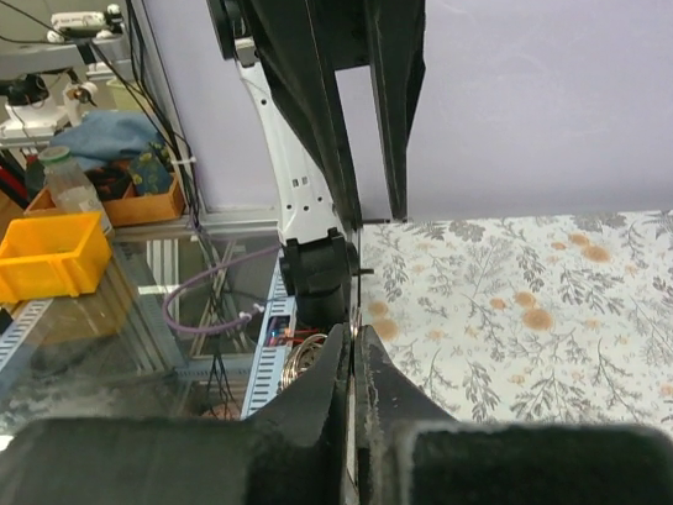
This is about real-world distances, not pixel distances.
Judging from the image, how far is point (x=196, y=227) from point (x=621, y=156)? ~29.5 inches
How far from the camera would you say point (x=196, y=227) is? 34.6 inches or so.
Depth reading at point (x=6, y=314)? About 27.8 inches.
